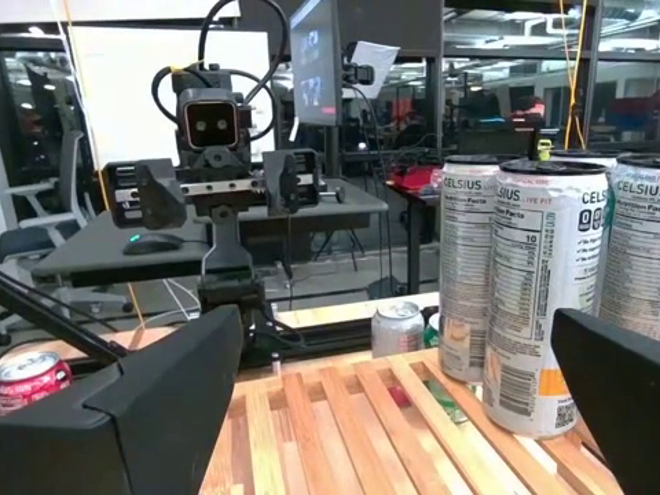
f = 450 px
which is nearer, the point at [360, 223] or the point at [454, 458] I'd say the point at [454, 458].
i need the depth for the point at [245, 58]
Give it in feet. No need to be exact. I'd say 10 feet.
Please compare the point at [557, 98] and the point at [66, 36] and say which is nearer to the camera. The nearer one is the point at [66, 36].
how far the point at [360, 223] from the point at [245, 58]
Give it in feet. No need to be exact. Looks like 8 feet.
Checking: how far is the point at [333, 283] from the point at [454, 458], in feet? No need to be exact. approx 10 feet
